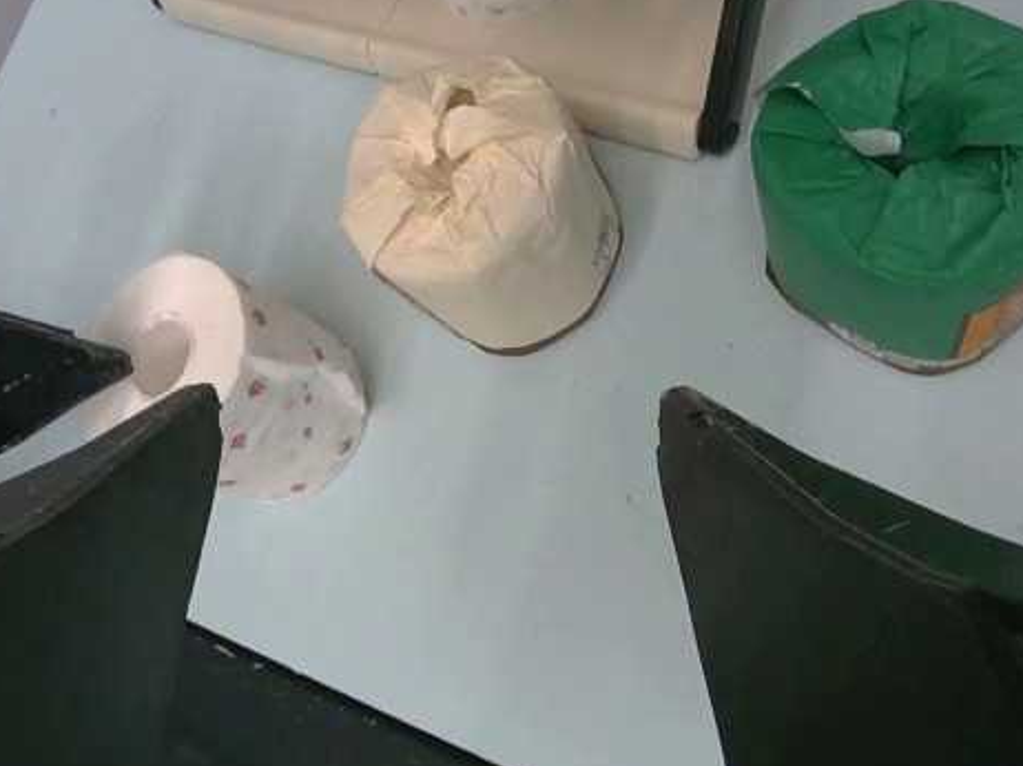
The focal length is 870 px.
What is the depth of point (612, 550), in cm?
40.5
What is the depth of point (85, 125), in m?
0.701
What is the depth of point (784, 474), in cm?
10.1
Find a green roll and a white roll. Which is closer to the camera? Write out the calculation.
Green roll: pixel (931, 147), depth ≈ 30.0 cm
White roll: pixel (193, 326), depth ≈ 41.6 cm
Depths: 30.0 < 41.6
Closer to the camera: green roll
